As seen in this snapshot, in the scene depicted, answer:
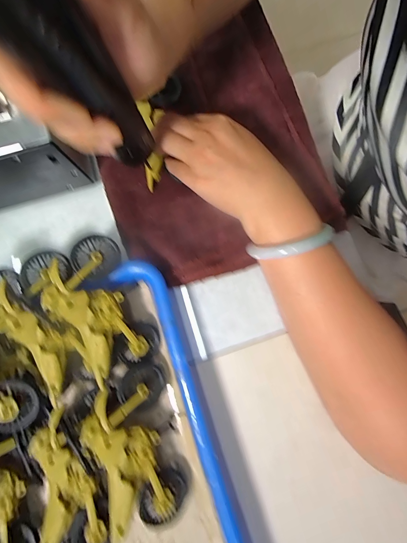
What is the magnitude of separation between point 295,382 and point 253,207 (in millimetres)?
165

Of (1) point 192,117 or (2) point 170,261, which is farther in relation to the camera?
(2) point 170,261

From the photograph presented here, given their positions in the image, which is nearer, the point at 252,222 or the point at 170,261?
the point at 252,222

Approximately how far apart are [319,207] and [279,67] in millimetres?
162

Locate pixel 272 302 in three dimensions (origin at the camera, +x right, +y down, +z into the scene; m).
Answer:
(0.067, 0.029, 0.256)

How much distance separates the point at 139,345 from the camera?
0.230 m

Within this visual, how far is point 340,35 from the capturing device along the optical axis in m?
1.126

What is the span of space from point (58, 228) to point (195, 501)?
27.4 cm

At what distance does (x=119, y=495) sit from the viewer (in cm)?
20.9

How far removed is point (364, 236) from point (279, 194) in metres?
0.231

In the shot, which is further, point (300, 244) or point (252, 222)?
point (252, 222)

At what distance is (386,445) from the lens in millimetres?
171

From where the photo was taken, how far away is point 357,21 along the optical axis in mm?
1078

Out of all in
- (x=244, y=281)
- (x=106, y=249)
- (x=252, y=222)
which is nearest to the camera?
(x=252, y=222)

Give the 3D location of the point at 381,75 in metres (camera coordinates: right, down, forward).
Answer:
(0.140, -0.154, 0.191)

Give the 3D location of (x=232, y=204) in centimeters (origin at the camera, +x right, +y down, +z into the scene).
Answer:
(2.4, -5.5, 21.1)

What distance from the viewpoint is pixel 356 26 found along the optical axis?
110.2 centimetres

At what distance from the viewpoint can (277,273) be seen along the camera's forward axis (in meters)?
0.228

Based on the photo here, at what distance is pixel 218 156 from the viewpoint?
0.195m

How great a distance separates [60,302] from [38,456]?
4.62 inches

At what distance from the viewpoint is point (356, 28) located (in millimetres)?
1113

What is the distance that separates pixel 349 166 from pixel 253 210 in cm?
19.8

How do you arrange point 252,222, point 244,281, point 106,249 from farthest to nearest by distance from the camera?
point 244,281, point 106,249, point 252,222
